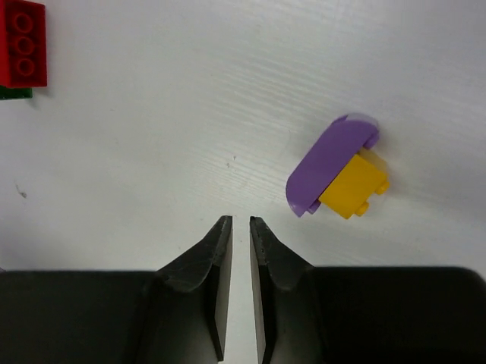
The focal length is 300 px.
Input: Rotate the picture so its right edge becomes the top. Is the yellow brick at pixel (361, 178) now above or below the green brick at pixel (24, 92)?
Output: above
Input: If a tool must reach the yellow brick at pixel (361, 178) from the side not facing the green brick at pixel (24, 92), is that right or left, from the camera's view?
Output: right
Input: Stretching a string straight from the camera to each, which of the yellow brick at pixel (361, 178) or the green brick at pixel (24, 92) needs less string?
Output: the yellow brick
